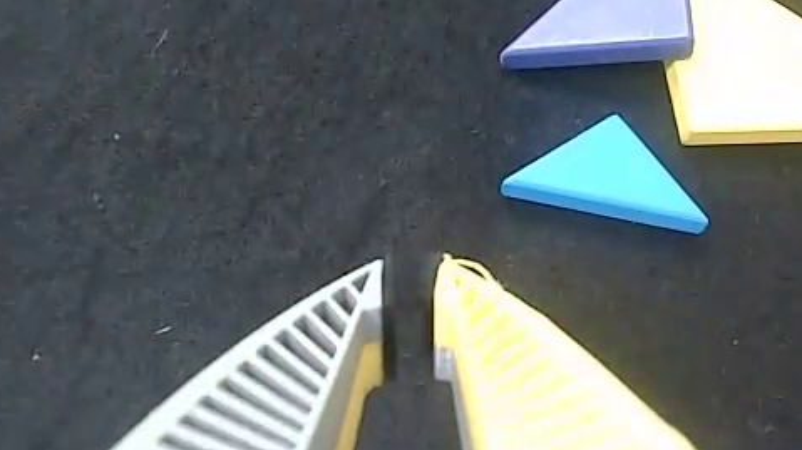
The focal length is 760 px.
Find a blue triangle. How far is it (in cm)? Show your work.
Pixel: (601, 173)
Edge pixels: (602, 214), (621, 119)
Apparent size = sqrt((621 - 602)**2 + (214 - 119)**2) = 97 px
Actual size ~ 2.4 cm
Distance from the camera = focal length * actual size / apparent size = 760 * 2.4 / 97 = 18.8 cm
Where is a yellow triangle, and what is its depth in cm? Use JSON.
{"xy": [766, 77], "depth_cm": 19.3}
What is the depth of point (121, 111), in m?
0.200
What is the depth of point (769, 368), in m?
0.170
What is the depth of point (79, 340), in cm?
17.3
